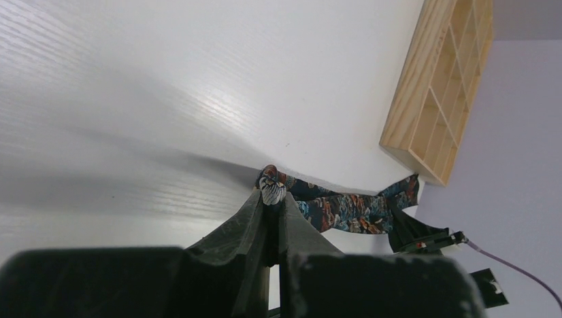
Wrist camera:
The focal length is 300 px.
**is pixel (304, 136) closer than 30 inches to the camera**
Yes.

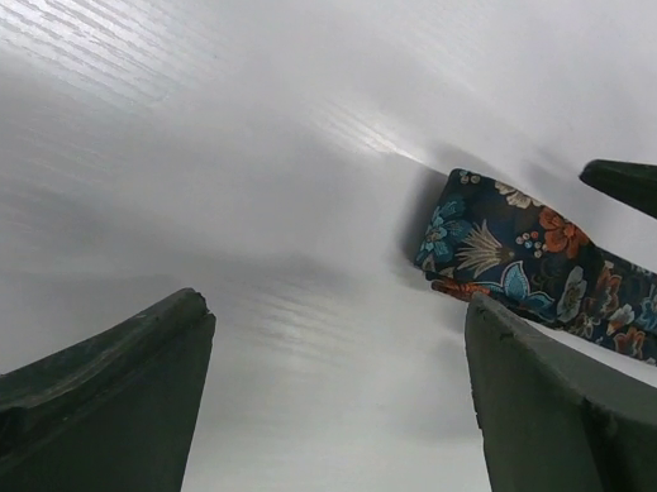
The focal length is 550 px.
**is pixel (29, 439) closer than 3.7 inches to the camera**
Yes.

